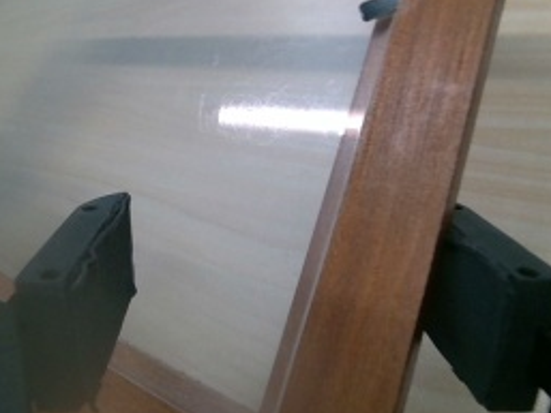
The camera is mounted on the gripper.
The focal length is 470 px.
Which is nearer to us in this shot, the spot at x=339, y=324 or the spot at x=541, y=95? I'd say the spot at x=339, y=324.
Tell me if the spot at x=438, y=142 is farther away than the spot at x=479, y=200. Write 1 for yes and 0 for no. 0
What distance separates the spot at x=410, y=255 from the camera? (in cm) It's 7.5 cm away.
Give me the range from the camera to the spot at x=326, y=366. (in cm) Roughly 7.4 cm from the viewpoint.
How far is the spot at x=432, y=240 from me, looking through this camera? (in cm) About 7.4 cm.
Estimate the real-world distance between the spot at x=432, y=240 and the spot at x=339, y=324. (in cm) Just about 1.9 cm.
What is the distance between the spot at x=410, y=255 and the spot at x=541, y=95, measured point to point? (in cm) That's roughly 11.9 cm.
